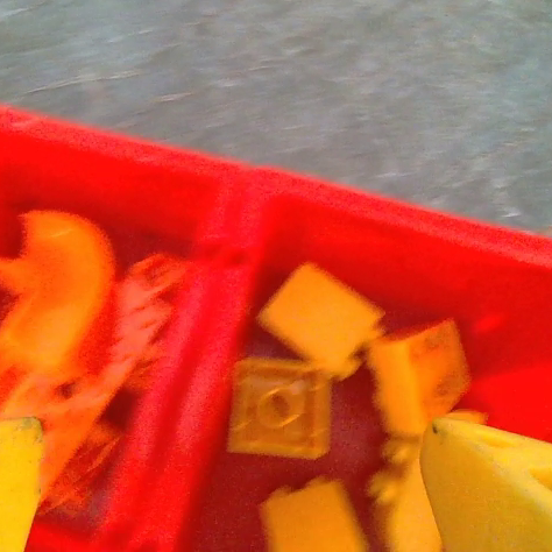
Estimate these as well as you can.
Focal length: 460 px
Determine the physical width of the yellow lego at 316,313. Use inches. 1.5
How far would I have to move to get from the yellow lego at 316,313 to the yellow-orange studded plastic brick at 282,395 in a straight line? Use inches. 1.4
